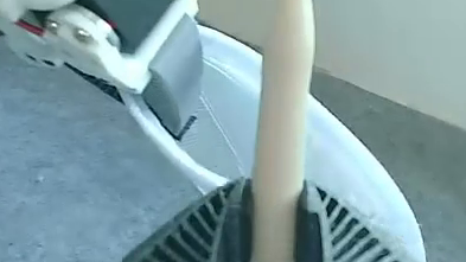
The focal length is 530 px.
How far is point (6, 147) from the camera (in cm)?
46.1
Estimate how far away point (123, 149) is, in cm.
47.2
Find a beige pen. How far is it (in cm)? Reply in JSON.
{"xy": [282, 93], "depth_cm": 12.0}
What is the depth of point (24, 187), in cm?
41.6
